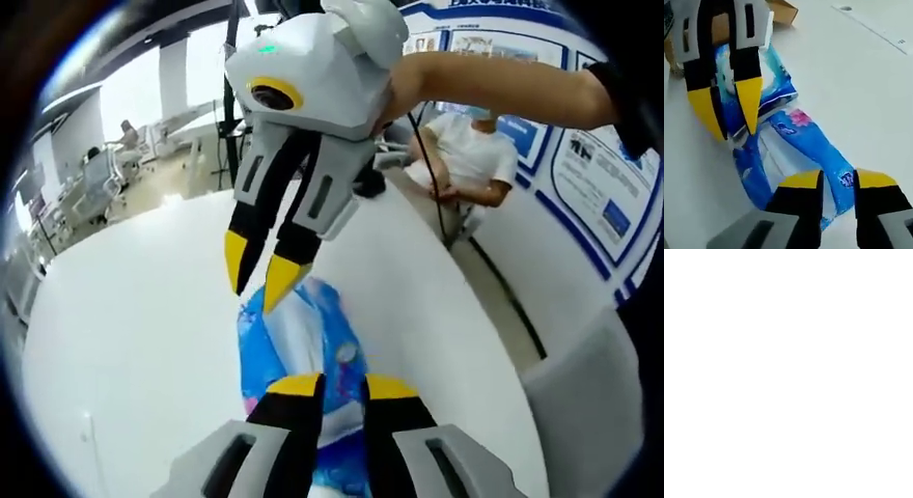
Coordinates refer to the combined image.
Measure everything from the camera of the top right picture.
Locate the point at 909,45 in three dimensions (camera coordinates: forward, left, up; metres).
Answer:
(0.291, -0.273, 0.180)

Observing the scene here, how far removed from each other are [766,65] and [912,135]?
239mm

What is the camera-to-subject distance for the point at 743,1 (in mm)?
99

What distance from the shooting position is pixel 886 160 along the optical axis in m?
0.187

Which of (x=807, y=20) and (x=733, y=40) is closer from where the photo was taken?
(x=733, y=40)

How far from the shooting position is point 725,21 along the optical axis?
273 mm

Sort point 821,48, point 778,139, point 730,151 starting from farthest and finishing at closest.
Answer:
point 821,48
point 730,151
point 778,139

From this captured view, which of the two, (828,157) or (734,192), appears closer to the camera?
(828,157)

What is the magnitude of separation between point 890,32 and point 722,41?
39.4 cm

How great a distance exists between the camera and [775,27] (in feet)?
1.224

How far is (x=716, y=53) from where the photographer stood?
278 mm

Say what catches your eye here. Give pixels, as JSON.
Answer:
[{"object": "brown cardboard shoe box", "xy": [777, 9]}]

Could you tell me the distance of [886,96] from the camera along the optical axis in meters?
0.233

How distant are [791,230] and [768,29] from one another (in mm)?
124

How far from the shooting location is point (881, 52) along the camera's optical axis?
0.287m

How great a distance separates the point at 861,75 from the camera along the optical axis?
26.2cm

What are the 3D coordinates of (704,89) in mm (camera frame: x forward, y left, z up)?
(120, 67, 23)

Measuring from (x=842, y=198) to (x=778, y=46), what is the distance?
303 mm
